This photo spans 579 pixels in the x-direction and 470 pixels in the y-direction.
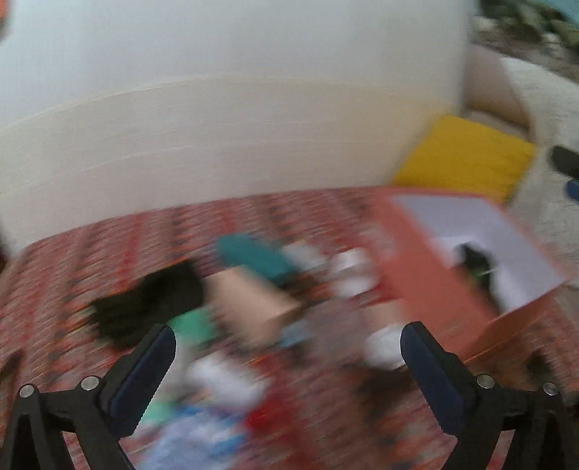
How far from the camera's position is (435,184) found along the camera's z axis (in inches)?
20.51

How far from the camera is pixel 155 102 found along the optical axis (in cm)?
31.8

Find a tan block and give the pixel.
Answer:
(250, 303)

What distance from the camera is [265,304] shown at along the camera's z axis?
257mm

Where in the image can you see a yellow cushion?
(466, 155)

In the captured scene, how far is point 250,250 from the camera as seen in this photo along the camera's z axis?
339 millimetres

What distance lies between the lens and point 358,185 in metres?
0.580

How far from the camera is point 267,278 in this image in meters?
0.299

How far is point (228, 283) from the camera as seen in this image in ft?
0.917

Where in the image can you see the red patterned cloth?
(108, 246)

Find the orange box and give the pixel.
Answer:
(415,282)

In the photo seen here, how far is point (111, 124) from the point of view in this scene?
1.005ft
